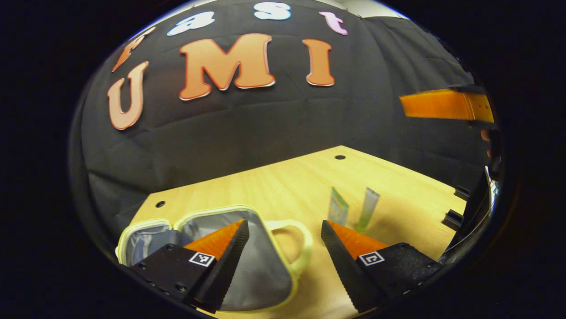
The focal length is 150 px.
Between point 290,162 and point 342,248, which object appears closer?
point 342,248

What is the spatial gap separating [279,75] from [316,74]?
0.640ft

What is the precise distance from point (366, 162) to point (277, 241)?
55.4 cm

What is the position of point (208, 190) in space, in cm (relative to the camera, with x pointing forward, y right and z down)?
(54.2, -31.5, 14.9)

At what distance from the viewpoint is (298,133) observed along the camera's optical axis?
691 mm

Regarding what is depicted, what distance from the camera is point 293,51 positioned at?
479mm

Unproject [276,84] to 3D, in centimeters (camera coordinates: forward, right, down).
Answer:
(54.2, -2.7, -36.1)

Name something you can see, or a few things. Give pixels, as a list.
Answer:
- open suitcase (262,276)
- tubes (338,208)

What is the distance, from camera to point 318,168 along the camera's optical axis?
24.83 inches

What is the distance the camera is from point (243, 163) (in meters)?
0.664

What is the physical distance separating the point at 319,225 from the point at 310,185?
0.659ft

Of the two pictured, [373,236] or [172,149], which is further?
[172,149]

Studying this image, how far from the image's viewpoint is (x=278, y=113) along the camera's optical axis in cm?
61.0

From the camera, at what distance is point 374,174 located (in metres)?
0.496

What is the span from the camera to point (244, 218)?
1.095 ft

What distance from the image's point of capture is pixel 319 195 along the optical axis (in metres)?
0.442

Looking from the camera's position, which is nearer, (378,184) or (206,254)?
(206,254)

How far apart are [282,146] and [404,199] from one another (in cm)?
57.3
